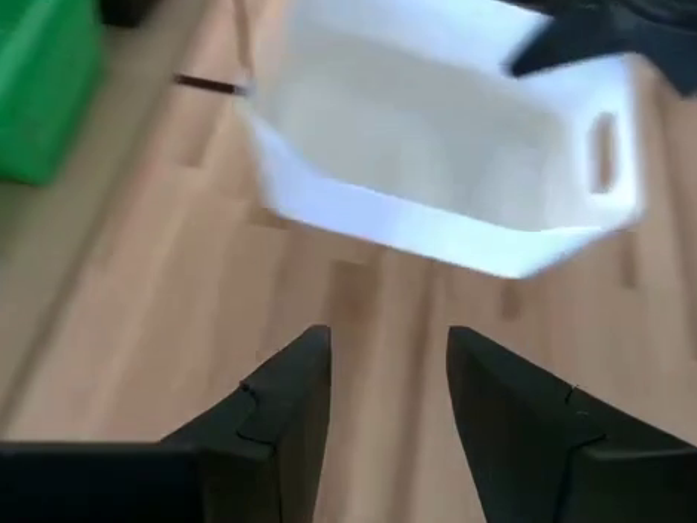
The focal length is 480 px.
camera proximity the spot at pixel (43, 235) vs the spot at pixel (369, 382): The spot at pixel (43, 235)
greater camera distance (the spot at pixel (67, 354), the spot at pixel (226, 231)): The spot at pixel (226, 231)
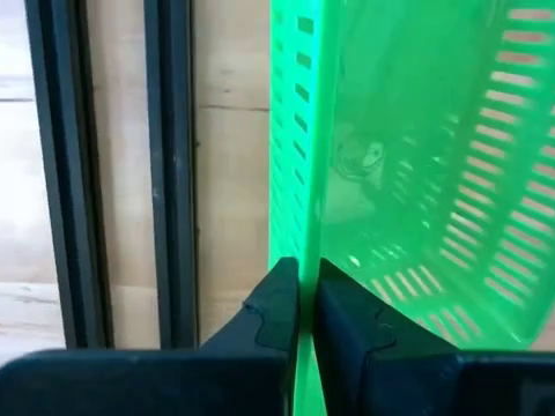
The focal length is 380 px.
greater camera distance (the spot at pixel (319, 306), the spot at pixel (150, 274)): The spot at pixel (150, 274)
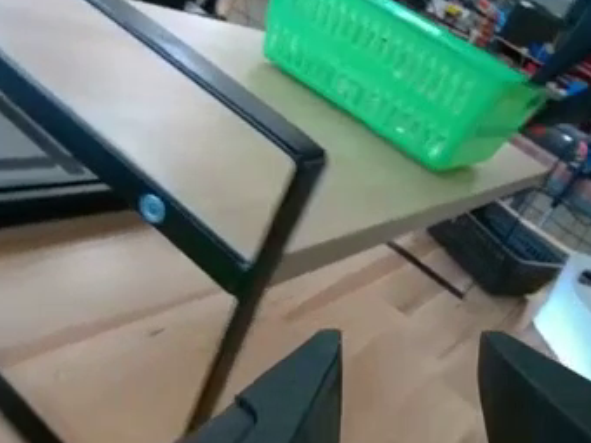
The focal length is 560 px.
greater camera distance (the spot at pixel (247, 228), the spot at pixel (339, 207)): The spot at pixel (339, 207)
